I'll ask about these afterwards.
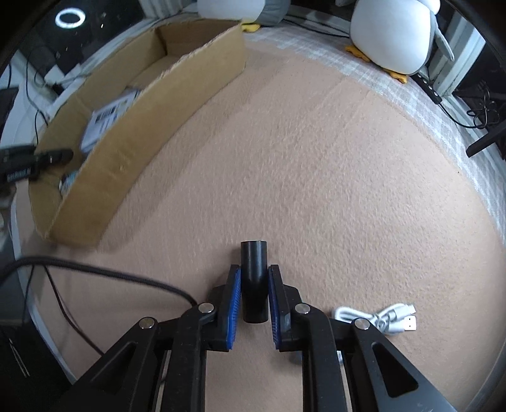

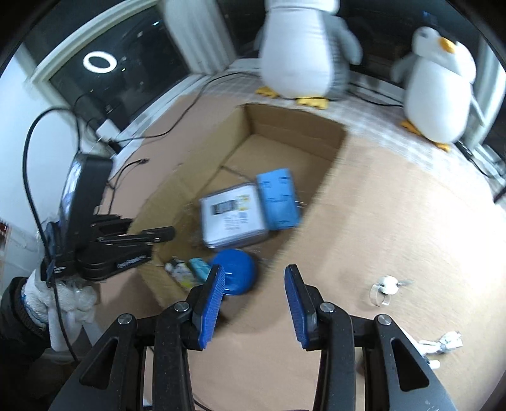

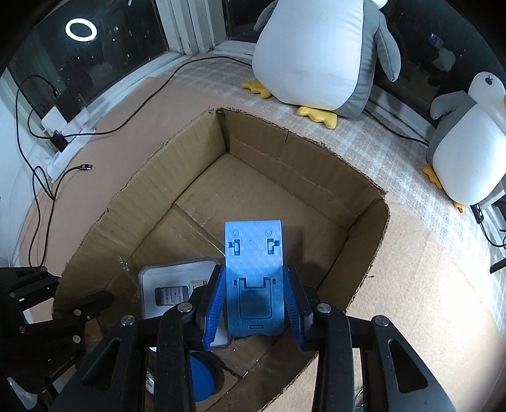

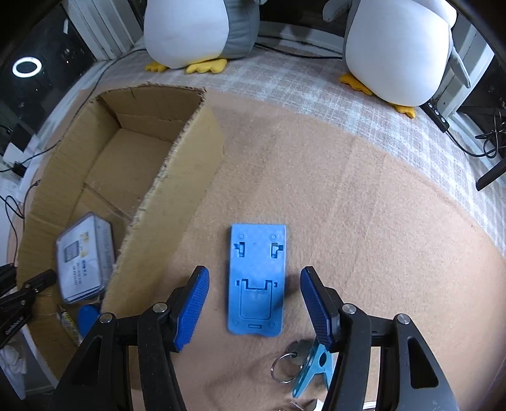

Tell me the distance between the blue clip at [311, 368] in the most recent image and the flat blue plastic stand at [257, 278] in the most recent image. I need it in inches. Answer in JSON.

{"estimate_in": 2.9}

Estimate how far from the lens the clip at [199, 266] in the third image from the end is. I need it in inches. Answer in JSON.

{"estimate_in": 8.1}

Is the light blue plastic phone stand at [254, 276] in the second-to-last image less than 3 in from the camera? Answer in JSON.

{"estimate": false}

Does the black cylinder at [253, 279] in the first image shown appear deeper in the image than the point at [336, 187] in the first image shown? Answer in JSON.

{"estimate": false}

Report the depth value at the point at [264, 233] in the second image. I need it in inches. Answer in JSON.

{"estimate_in": 7.9}

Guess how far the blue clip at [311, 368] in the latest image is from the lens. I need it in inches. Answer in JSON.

{"estimate_in": 3.8}

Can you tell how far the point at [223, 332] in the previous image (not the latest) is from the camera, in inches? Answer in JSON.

{"estimate_in": 4.7}

